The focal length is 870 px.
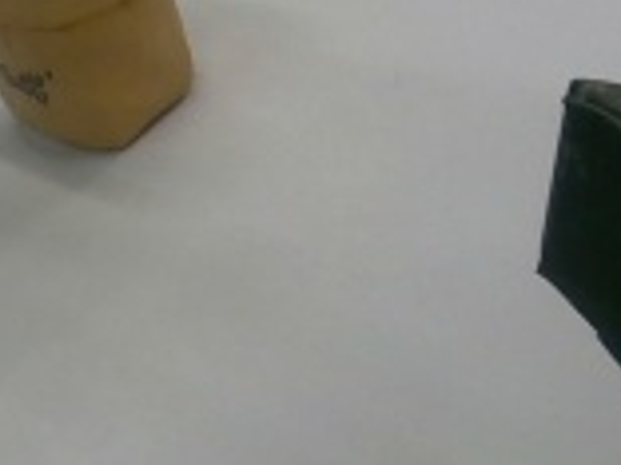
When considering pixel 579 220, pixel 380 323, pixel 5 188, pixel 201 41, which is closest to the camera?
pixel 579 220

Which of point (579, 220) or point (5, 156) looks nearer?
point (579, 220)

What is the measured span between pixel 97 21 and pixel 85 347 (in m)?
0.114

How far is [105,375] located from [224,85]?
14.5cm

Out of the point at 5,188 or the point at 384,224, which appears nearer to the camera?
the point at 384,224

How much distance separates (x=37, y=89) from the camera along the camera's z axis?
31.4cm

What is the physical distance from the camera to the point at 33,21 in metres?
0.290

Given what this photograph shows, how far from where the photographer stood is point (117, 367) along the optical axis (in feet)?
0.826

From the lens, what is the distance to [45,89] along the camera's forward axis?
312 millimetres

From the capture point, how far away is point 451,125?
0.306 m

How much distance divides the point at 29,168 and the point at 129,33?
72 millimetres

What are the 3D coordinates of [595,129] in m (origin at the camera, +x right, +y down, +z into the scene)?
(0.032, -0.012, 0.103)

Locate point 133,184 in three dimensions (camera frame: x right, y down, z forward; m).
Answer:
(-0.066, -0.018, 0.313)

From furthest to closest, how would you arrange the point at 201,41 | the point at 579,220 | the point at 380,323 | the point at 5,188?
the point at 201,41
the point at 5,188
the point at 380,323
the point at 579,220

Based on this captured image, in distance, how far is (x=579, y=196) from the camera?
0.107 metres

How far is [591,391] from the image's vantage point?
0.224m

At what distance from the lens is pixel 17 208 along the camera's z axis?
314 mm

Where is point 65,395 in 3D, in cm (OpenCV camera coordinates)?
(-7.1, 4.7, 24.7)

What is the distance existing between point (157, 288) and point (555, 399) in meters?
0.120

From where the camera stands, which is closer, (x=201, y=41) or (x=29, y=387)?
(x=29, y=387)

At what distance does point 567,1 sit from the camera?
0.347m

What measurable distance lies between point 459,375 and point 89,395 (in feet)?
0.335

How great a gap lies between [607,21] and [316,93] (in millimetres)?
110
